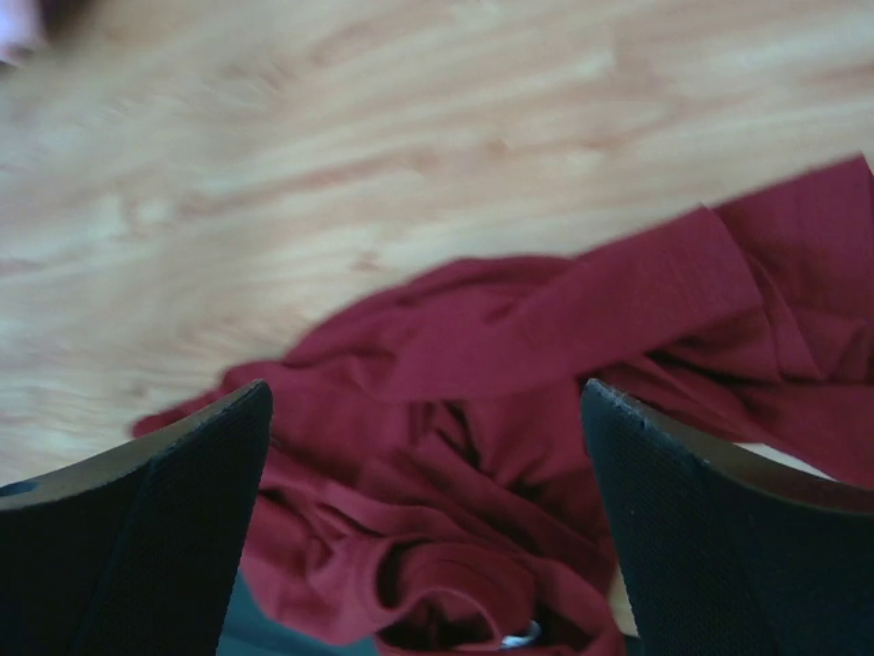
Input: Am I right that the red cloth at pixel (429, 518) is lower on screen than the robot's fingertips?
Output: yes
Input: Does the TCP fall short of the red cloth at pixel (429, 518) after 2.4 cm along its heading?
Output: no
